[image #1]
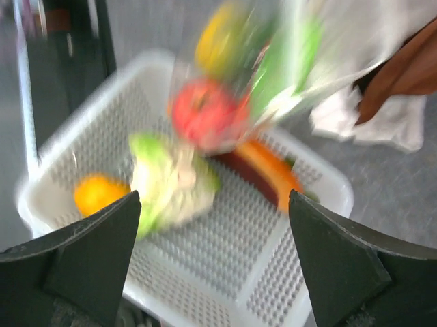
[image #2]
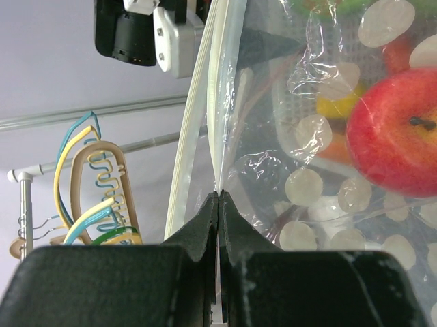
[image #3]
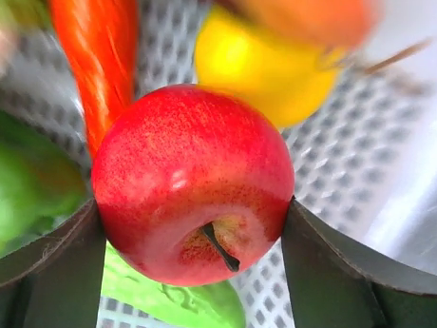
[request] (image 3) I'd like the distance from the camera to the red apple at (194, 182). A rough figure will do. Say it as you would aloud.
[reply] Five inches
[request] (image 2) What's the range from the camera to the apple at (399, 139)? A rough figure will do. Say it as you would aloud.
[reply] Seven inches
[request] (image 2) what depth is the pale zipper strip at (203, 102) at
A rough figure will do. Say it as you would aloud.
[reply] Five inches
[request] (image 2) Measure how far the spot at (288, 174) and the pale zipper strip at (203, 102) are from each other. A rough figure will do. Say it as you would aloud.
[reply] Four inches
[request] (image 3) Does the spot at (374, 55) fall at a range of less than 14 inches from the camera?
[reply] Yes
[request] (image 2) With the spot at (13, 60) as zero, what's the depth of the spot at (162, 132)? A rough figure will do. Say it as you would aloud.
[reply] Ten inches
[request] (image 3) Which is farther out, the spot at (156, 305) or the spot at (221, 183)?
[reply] The spot at (156, 305)
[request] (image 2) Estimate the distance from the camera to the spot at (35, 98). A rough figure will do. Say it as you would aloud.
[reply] Thirty-one inches
